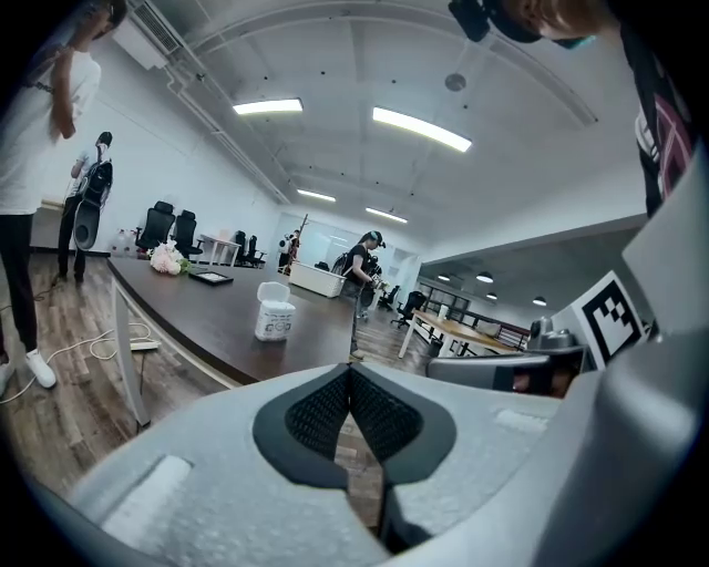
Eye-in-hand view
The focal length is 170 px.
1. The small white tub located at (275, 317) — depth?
0.31 m
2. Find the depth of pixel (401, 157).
3.04 m
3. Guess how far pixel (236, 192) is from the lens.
3.49 m
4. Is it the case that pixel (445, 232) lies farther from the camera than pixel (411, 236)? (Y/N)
N
